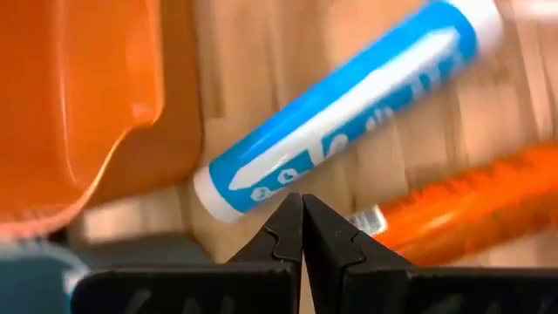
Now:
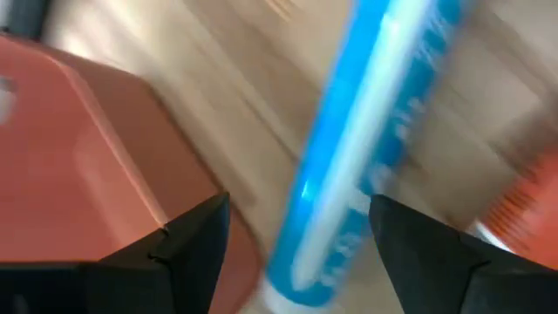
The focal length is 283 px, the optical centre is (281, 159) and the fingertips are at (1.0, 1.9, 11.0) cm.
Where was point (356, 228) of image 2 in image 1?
[299, 167]
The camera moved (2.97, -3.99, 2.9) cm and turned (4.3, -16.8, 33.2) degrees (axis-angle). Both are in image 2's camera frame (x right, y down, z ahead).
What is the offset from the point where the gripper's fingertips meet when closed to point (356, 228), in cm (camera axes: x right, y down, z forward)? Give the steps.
In image 1: (299, 167)
Lens distortion: small
With the camera's turn undone = (299, 167) rotated by (-4.3, 16.8, -33.2) degrees = (390, 152)
Shift in y = 152 - 228 = -76 px
Pixels from centre = 152 - 159 = -7 px
Depth = (focal length * move down - pixels from centre * move ahead) / shift = (283 * (-3.99) - (-7) * 2.9) / (-76) = (-1129.17 - (-20.3)) / (-76) = -1108.87 / (-76) = 14.6 cm
Right of the camera = (x - centre x) * depth / focal length = (356 - 281) * 14.6 / 283 = 3.9 cm
Down from the camera = (y - centre y) * depth / focal length = (228 - 159) * 14.6 / 283 = 3.6 cm
Offset = (right, down, depth) - fingertips = (3.9, 3.6, 14.6) - (1.0, 1.9, 11.0) = (2.9, 1.7, 3.6) cm
Between the fingers? no
